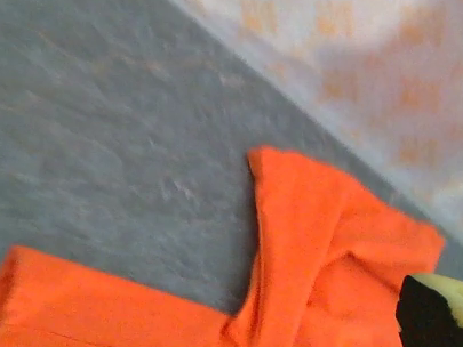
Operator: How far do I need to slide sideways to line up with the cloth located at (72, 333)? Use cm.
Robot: 8.0 cm to the left.
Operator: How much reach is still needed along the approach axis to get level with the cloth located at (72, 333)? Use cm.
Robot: 15.8 cm or so.
